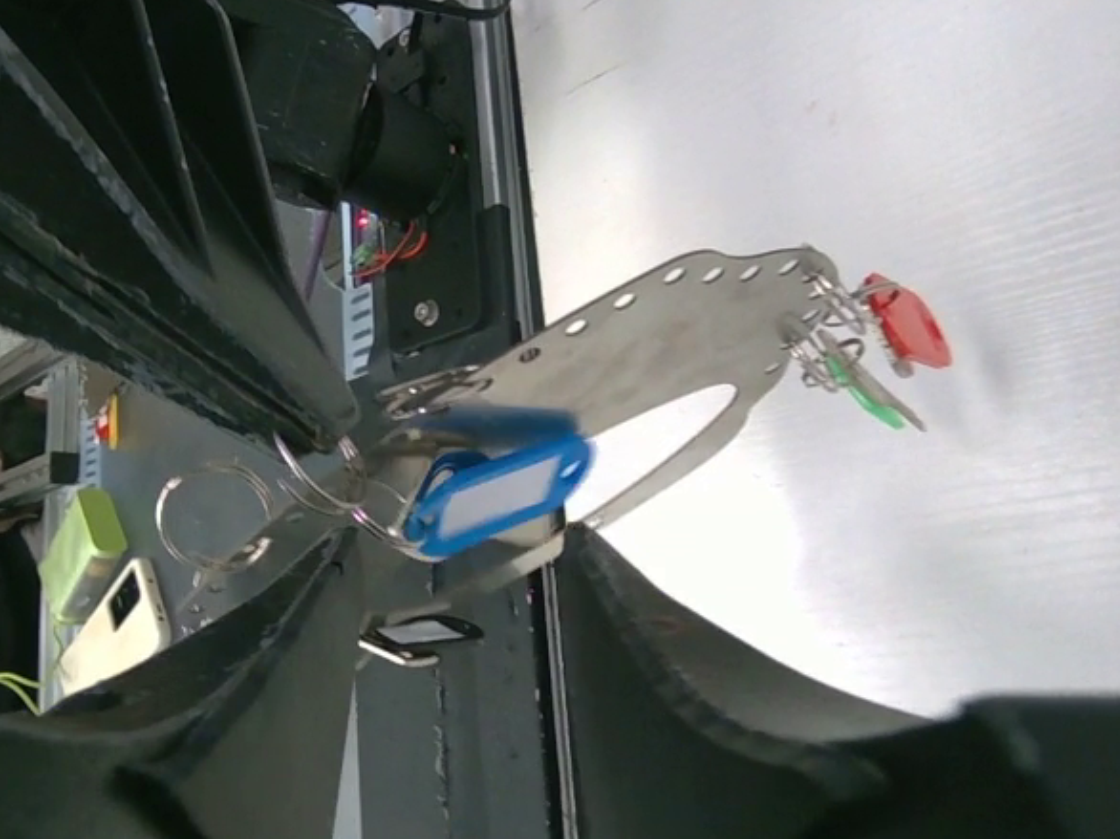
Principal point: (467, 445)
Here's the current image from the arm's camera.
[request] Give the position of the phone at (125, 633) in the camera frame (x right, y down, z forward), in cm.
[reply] (-26.3, 14.5, 63.3)
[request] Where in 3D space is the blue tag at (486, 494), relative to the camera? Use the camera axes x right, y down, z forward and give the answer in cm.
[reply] (0.4, 1.0, 16.5)
